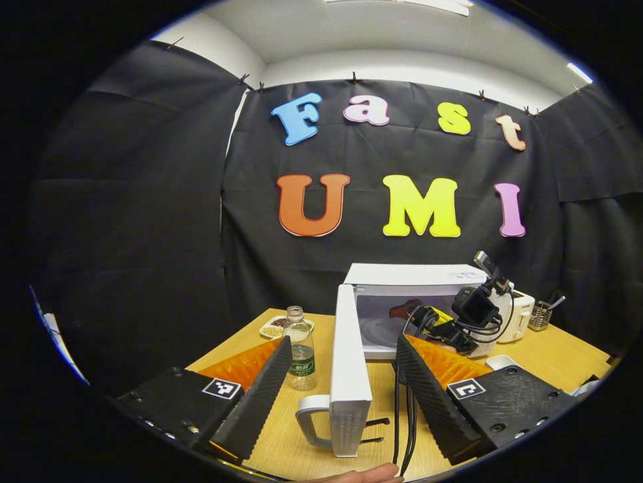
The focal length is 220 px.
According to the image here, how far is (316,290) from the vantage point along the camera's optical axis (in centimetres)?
81.8

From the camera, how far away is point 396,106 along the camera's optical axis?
806 mm

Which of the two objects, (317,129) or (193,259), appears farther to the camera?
(317,129)

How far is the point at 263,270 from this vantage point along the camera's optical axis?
84.5 centimetres

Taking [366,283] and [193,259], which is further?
[193,259]

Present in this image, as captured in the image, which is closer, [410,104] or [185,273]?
[185,273]

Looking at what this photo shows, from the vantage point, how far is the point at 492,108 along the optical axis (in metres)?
0.69

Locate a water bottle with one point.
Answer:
[301,349]

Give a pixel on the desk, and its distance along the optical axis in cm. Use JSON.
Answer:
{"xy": [386, 402], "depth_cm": 27.6}

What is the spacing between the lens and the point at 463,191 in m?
0.74

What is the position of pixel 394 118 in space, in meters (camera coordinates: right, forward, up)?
(0.318, 0.808, 0.660)

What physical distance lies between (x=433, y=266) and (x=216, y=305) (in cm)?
84.0

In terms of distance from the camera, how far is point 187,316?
0.66 meters

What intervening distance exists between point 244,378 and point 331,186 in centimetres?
82.2

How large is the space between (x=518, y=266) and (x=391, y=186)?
0.73 metres

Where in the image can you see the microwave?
(351, 376)

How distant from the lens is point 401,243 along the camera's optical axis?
2.576 ft

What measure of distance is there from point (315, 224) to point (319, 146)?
393mm

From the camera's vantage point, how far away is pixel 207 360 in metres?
0.38

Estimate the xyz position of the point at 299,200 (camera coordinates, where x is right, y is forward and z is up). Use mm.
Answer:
(-90, 843, 187)
